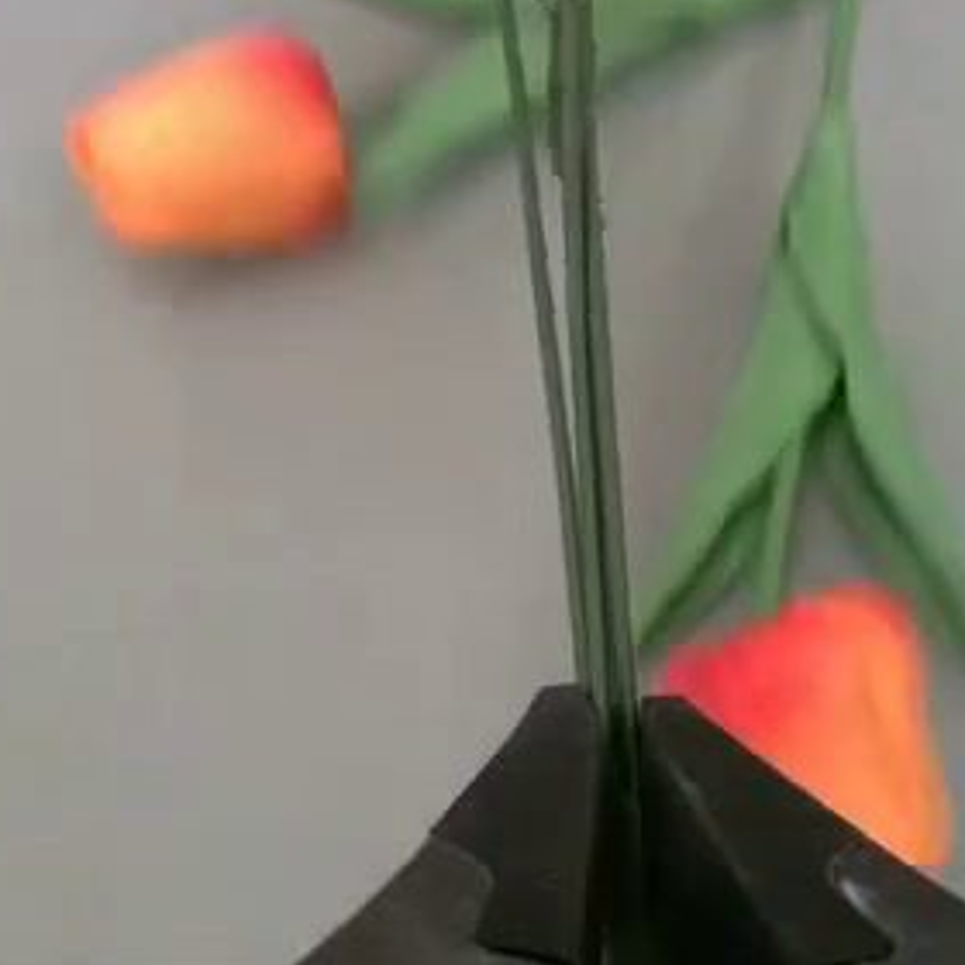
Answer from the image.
In the actual world, the orange tulip bud @ (208, 149) is how far from the thin green stem @ (539, 256) (cm)? -> 5.9
Along the viewing direction, how far away is the thin green stem @ (539, 256) (cm)? -> 20.0
Please report the distance between the lens and the orange tulip bud @ (208, 149). Use cm. -> 17.5
how wide would u say the orange tulip bud @ (208, 149) is
Use cm. -> 4.2
